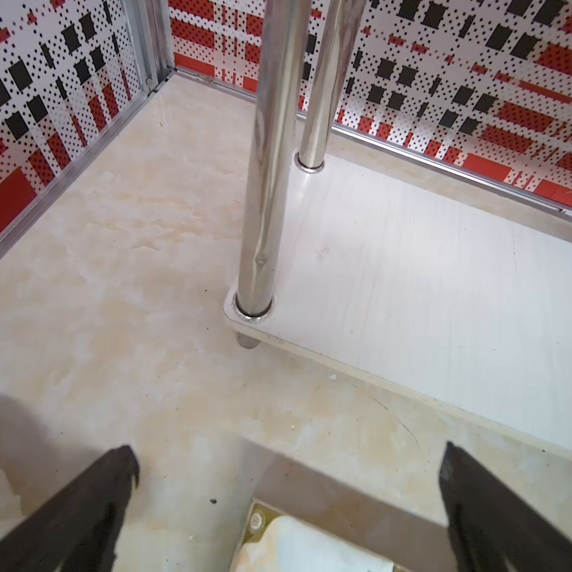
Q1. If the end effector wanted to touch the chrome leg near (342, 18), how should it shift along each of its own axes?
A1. right by 41 mm, up by 139 mm, forward by 206 mm

